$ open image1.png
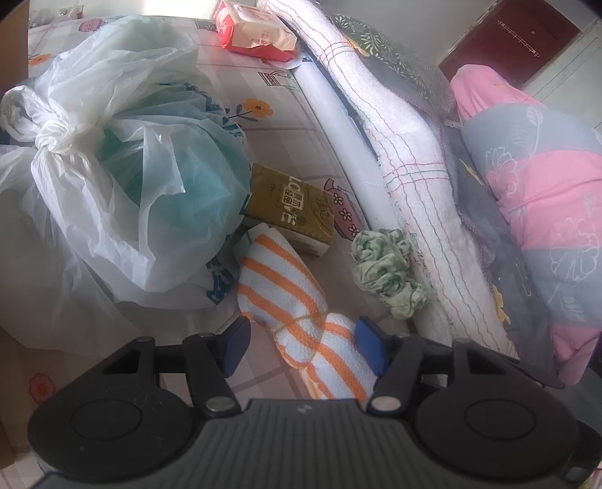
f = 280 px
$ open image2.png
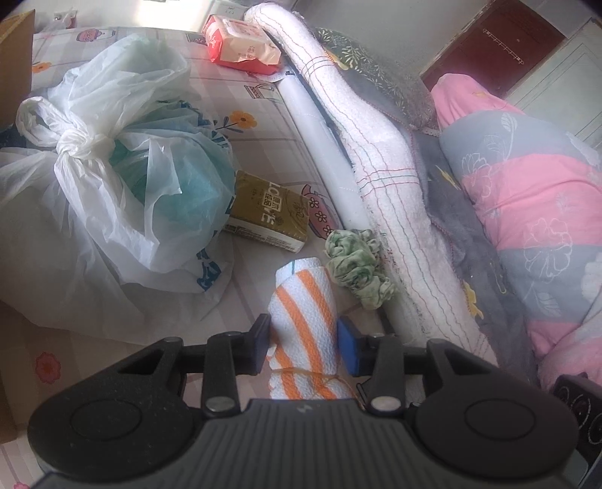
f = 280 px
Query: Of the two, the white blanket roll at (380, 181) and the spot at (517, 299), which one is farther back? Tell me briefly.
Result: Probably the spot at (517, 299).
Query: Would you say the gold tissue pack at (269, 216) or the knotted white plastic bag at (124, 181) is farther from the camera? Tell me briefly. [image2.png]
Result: I think the gold tissue pack.
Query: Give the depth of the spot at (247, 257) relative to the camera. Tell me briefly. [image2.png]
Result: Somewhere near 9.2 inches.
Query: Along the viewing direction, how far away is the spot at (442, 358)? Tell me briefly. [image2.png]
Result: Its depth is about 3.1 inches.
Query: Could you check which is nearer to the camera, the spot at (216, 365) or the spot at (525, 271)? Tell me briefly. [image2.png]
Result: The spot at (216, 365) is closer to the camera.
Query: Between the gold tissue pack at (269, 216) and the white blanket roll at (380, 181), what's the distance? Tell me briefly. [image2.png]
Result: Looks like 6.4 inches.
